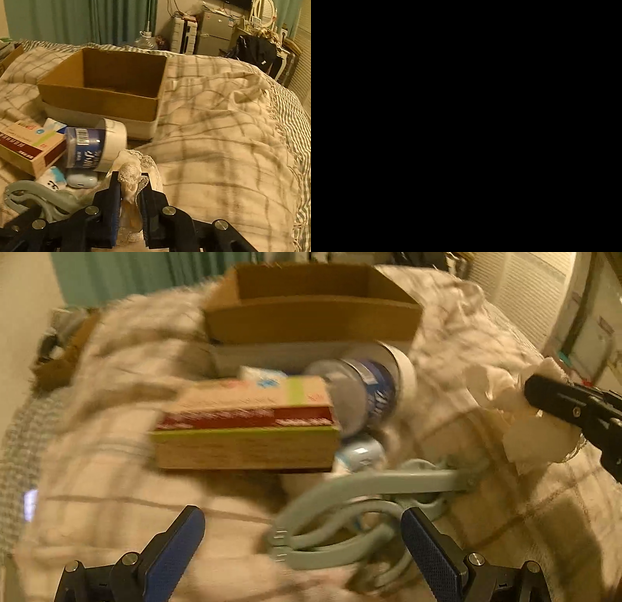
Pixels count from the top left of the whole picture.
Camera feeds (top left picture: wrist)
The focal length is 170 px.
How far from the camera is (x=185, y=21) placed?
1.66m

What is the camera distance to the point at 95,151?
0.22m

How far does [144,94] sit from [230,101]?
0.681 feet

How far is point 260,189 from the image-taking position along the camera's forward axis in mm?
158

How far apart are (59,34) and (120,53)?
4.766 ft

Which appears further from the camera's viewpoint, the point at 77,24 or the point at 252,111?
the point at 77,24

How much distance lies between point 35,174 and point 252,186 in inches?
9.77

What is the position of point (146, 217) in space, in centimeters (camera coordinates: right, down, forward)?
(-0.3, 4.3, 7.3)

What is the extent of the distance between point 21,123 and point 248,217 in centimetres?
32.7

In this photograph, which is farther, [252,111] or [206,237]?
[252,111]

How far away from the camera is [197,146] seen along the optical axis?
0.22 metres

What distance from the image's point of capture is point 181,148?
0.741ft

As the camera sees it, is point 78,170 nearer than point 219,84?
Yes

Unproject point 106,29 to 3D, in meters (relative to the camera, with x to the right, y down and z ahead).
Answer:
(-0.655, -1.395, 2.106)

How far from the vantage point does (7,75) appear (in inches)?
13.69

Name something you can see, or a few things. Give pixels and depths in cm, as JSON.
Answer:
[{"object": "white lacy cloth", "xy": [130, 169], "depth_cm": 10.7}, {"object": "small pale blue case", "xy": [82, 179], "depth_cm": 22.7}]

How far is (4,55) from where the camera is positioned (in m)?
0.45

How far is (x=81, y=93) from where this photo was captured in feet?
0.81
